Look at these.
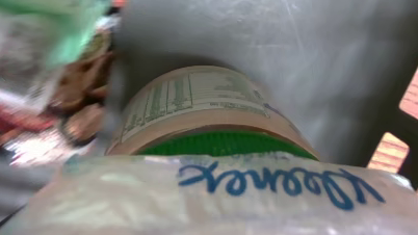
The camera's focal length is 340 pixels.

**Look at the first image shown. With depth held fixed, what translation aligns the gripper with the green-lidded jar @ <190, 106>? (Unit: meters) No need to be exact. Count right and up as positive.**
(-0.01, +0.02)

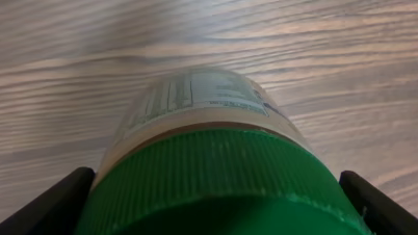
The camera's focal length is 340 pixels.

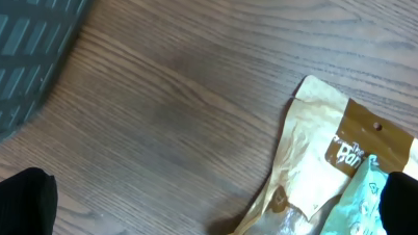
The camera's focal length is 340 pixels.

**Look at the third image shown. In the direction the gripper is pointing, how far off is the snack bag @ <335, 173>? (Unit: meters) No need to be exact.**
0.14

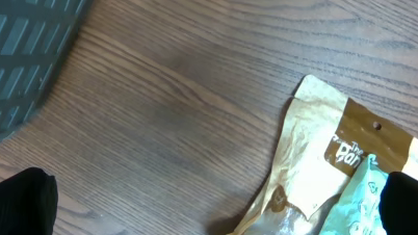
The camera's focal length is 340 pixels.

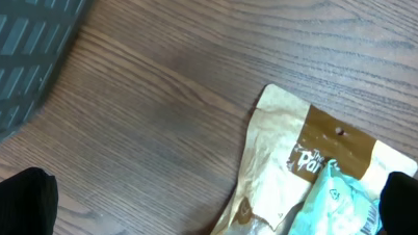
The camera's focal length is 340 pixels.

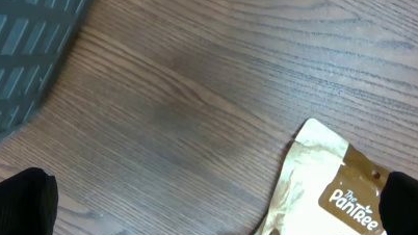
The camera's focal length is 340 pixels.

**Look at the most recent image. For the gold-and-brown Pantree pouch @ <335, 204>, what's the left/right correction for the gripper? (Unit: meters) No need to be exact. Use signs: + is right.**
+0.11

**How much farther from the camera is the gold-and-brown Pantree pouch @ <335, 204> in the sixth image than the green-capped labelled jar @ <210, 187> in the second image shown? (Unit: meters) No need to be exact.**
0.24

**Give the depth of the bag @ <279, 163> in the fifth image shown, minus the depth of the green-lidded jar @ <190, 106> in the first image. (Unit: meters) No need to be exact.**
0.22

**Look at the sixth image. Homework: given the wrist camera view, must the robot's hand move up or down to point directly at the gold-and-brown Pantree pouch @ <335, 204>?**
down

